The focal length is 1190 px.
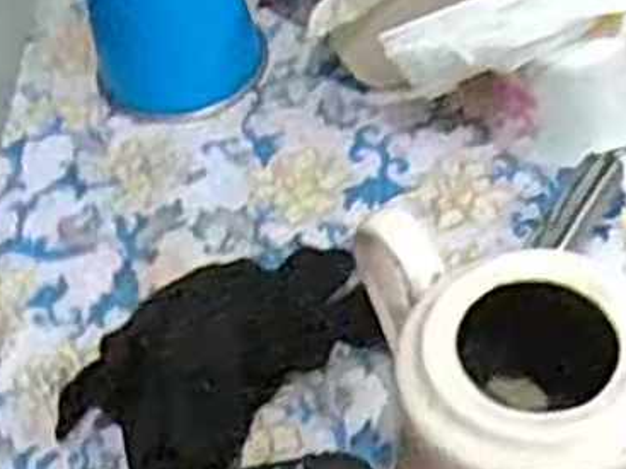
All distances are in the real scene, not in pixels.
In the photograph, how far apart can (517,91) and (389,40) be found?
2.40 inches

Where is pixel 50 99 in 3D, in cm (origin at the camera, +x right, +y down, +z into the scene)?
(-12.6, -6.5, 59.0)

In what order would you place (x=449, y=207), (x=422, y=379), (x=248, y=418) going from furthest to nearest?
(x=449, y=207) > (x=248, y=418) > (x=422, y=379)

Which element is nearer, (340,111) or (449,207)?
(449,207)

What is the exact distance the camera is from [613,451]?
30.5cm

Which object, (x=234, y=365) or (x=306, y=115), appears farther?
(x=306, y=115)

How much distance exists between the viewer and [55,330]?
491mm

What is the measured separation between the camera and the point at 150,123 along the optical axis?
1.872ft

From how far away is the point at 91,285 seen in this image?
0.505 m

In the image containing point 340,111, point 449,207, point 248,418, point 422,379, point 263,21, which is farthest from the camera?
point 263,21

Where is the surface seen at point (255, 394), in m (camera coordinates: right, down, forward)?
(-0.022, 0.060, 0.449)

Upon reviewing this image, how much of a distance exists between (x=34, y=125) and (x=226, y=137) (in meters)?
0.096

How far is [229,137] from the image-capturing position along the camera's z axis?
55.5 cm

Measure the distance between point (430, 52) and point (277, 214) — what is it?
9.8cm

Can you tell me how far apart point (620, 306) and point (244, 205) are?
8.91 inches

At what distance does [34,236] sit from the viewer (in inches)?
20.67

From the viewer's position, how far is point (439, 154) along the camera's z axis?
0.526 m

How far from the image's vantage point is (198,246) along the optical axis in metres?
0.510

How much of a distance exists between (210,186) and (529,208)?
14.2cm

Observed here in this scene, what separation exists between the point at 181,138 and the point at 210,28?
0.053 meters

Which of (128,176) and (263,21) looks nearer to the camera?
(128,176)

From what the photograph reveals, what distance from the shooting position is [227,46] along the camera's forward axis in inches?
22.26

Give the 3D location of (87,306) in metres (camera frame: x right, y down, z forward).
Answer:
(-0.092, 0.029, 0.497)
